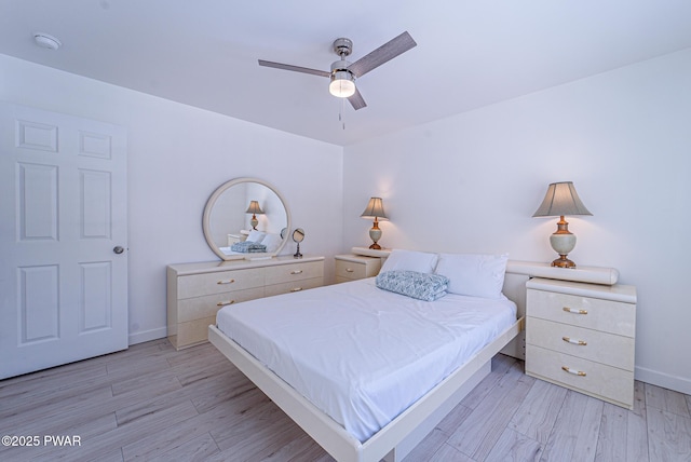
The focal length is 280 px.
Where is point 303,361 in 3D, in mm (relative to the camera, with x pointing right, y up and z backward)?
(-201, -630, -1346)

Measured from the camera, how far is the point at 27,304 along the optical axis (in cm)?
221

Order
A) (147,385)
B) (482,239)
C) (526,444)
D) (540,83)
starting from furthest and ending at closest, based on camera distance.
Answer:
(482,239)
(540,83)
(147,385)
(526,444)

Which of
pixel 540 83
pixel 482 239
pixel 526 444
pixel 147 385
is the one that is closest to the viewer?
pixel 526 444

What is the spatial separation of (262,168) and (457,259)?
2612 millimetres

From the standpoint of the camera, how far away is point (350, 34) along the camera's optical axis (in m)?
1.83

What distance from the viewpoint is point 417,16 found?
168cm

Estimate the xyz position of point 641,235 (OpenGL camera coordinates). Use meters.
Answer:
(2.30, -0.04, -2.15)

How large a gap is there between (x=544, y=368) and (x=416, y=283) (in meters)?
1.16

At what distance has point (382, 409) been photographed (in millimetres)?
1172

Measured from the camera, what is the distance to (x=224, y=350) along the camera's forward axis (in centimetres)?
190

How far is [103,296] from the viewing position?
2.52 meters

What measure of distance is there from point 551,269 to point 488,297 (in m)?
0.54

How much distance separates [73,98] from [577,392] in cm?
474

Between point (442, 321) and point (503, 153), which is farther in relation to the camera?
point (503, 153)

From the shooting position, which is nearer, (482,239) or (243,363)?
(243,363)

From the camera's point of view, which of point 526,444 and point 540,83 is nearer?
point 526,444

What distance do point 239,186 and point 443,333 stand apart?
2800 mm

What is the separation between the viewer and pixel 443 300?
2.35 metres

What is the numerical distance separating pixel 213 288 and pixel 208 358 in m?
0.66

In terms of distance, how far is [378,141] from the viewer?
13.1ft

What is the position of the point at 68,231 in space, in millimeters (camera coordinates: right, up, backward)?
(-2357, -5, -2365)

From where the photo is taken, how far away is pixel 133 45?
2014 mm
